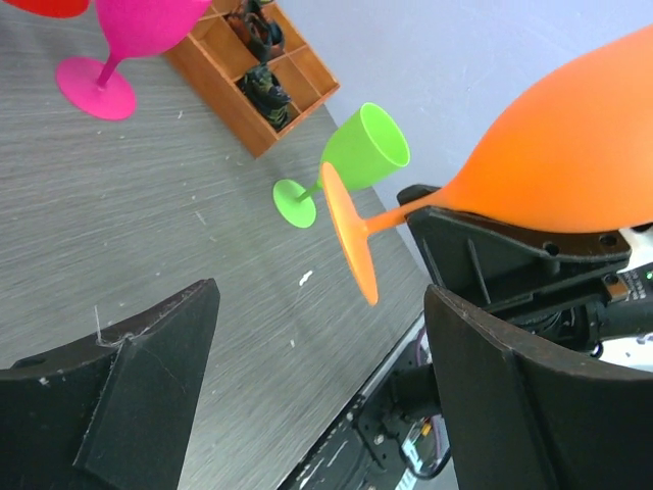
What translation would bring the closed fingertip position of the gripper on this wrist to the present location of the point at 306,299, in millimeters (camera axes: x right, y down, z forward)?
(-22, 47, 341)

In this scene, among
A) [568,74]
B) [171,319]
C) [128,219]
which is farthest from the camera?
[128,219]

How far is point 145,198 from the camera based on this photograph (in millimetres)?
390

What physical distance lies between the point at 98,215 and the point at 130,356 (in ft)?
1.038

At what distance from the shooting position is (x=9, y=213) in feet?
0.992

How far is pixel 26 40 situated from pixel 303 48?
0.403 metres

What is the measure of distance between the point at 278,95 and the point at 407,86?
0.999 feet

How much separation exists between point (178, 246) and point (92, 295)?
0.309ft

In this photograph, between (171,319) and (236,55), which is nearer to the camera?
(171,319)

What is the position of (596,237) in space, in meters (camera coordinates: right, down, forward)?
(0.142, -0.005, 0.209)

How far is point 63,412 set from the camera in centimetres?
6.2

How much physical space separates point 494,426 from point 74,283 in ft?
1.075

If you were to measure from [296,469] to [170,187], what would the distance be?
310 mm

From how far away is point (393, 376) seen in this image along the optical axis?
0.524 metres

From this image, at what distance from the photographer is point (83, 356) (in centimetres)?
7.8

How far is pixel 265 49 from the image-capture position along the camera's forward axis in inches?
21.04

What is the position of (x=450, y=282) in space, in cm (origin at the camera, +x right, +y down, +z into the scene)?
(6.9, 1.9, 22.2)

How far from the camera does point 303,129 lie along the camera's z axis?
645 millimetres

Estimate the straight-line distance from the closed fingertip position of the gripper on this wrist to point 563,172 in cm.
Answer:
10.9

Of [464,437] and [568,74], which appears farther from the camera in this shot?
[568,74]

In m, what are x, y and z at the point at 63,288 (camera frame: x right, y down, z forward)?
(-0.204, 0.032, 0.308)

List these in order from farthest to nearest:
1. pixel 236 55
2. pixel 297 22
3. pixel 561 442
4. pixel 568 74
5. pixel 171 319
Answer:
1. pixel 297 22
2. pixel 236 55
3. pixel 568 74
4. pixel 171 319
5. pixel 561 442

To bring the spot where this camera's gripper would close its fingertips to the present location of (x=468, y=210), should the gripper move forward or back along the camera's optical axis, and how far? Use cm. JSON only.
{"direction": "forward", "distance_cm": 4.0}

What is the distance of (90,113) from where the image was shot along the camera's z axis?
15.14 inches

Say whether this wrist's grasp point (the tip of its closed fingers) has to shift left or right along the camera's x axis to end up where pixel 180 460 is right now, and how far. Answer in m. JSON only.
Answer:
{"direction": "left", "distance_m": 0.039}

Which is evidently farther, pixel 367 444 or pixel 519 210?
pixel 367 444

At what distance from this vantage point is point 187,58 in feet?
1.576
